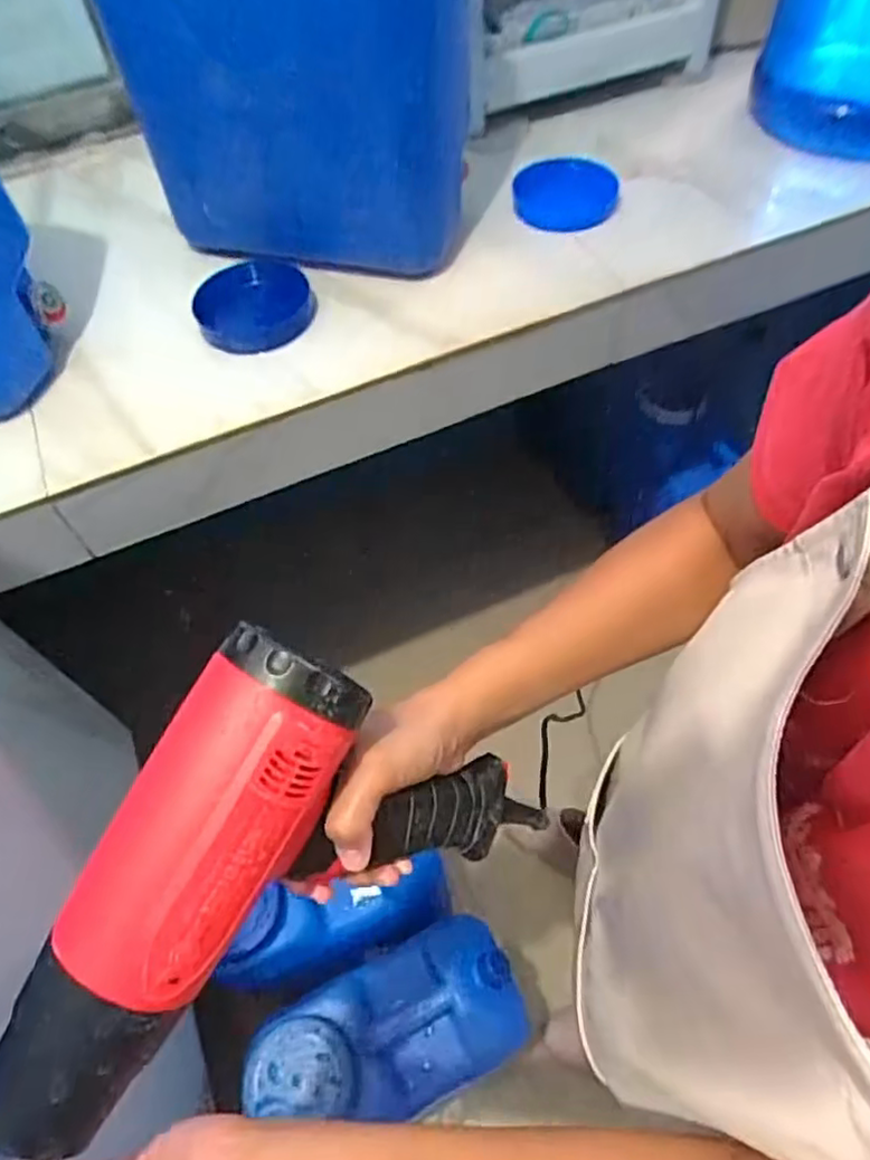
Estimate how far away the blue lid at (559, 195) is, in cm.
86.2
